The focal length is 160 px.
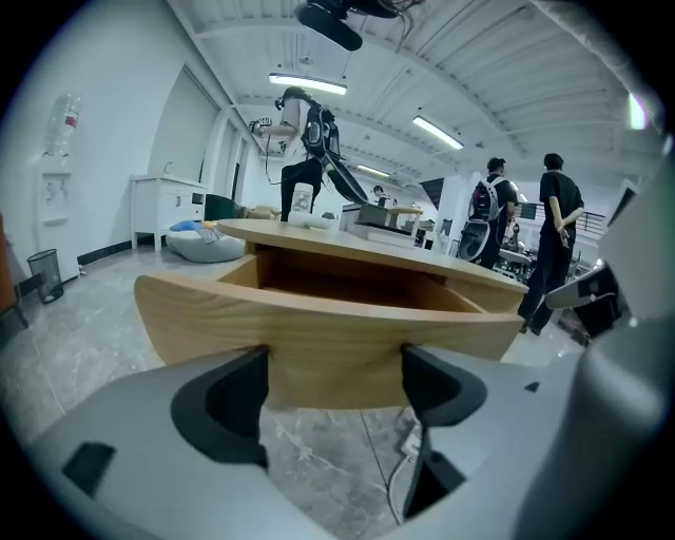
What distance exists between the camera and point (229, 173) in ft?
10.73

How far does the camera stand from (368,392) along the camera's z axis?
12.6cm

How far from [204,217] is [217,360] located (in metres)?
2.80

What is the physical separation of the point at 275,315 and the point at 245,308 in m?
0.02

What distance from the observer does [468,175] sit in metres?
3.08

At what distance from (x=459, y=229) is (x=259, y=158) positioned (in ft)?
21.71

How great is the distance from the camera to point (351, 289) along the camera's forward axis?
0.33m

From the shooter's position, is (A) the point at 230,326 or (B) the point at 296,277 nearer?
(A) the point at 230,326

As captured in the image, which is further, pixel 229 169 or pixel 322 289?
pixel 229 169

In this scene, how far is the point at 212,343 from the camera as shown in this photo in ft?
0.35

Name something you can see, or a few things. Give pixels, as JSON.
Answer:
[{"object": "white ceiling", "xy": [476, 62]}, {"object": "white cabinet", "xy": [164, 207]}, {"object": "dark waste bin", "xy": [46, 272]}, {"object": "white wall", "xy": [105, 137]}]

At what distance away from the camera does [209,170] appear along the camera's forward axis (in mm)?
2354

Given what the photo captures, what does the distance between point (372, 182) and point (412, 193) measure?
1.74m

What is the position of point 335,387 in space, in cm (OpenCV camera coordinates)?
(-0.1, 10.4, 12.1)

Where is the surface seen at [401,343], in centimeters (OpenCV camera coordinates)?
(5.1, 5.9, 11.5)

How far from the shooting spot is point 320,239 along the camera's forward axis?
23.4cm

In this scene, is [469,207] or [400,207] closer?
[400,207]

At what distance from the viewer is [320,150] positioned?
91.2 centimetres
